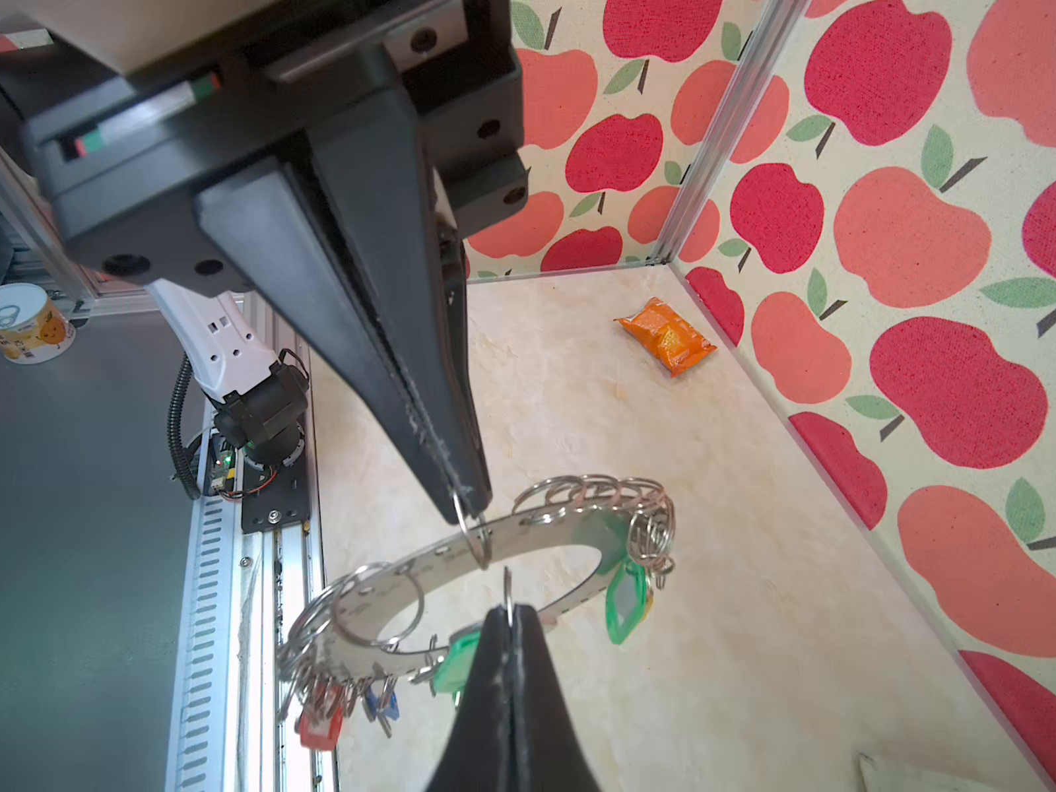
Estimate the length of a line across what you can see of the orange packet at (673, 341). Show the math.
Real span ≈ 12.0 cm
Opposite edges: (643, 309), (695, 364)
Apparent span = √((695 - 643)² + (364 - 309)²) = 76 px
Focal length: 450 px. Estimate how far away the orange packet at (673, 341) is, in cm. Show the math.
Depth = focal length × real span / apparent span = 450 × 12.0 / 76 = 71.1 cm
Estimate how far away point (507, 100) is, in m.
0.110
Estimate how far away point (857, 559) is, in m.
0.601
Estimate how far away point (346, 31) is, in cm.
8.6
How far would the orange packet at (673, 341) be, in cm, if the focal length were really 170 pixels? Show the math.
Depth = focal length × real span / apparent span = 170 × 12.0 / 76 = 26.8 cm
